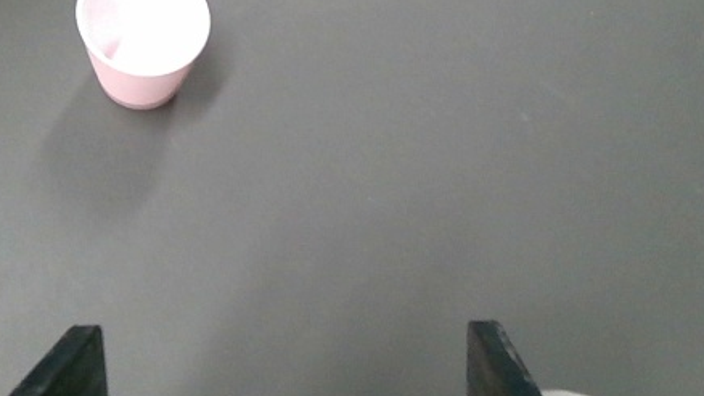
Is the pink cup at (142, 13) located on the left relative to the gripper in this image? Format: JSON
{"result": true}
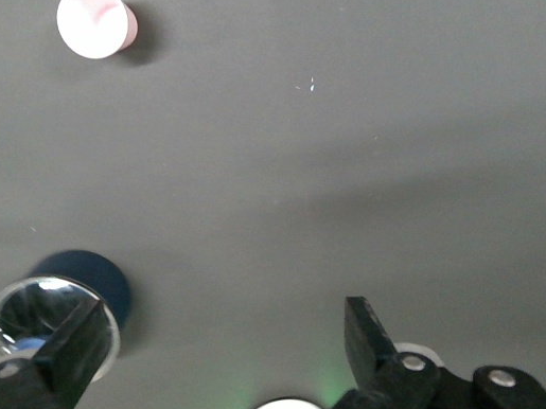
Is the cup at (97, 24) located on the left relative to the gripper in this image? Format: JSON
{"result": true}
